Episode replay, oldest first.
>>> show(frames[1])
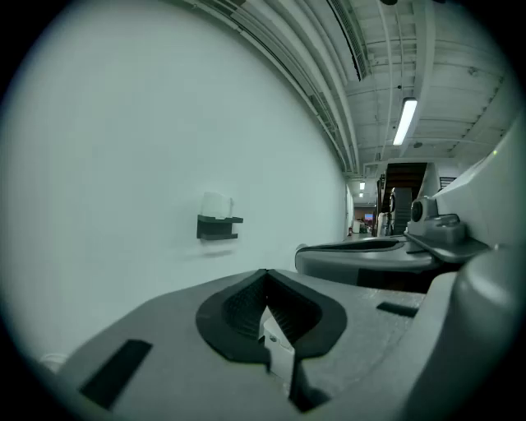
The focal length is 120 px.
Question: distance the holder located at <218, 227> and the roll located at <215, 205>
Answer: 13.5 centimeters.

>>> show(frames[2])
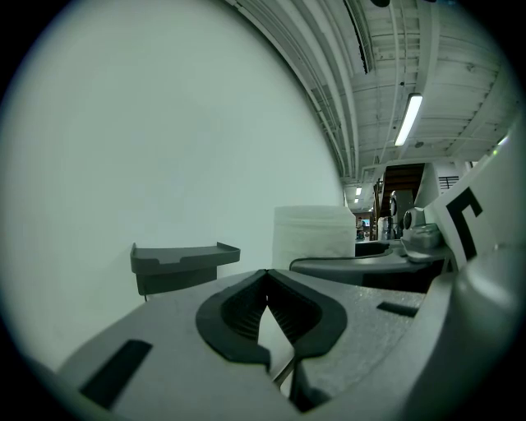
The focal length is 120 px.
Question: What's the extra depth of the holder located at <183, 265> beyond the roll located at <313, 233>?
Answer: 3.2 centimeters.

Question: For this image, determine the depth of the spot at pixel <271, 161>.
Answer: 48.2 centimeters.

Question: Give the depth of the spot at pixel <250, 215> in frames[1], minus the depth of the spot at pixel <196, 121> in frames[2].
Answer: 44.9 centimeters.

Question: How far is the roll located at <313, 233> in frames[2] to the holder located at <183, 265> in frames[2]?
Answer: 16.0 centimeters.

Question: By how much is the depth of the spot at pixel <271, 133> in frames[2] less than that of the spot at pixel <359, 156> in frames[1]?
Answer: 211.9 centimeters.

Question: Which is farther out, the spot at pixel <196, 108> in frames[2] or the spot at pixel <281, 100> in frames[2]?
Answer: The spot at pixel <281, 100> in frames[2].

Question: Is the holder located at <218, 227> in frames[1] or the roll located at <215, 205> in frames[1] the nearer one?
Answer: The roll.

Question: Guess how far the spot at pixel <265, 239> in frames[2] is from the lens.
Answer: 42.8 centimeters.

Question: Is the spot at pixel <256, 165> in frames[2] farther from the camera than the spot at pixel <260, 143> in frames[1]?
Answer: Nope.

